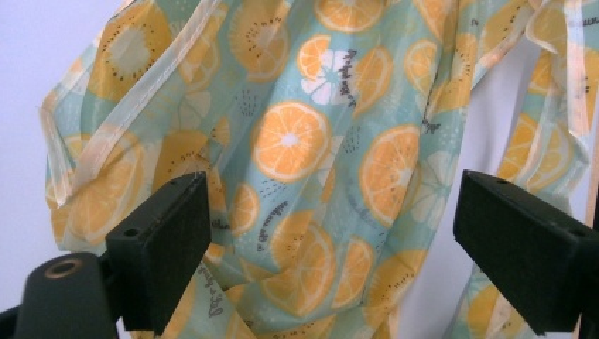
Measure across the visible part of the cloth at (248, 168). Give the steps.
Actual size ≈ 27.5 cm
Opposite edges: (48, 168), (584, 168)
Size in the image = 584 - 48 = 536 px
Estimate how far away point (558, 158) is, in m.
0.149
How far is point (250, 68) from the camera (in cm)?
18.7
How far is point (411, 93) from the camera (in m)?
0.158
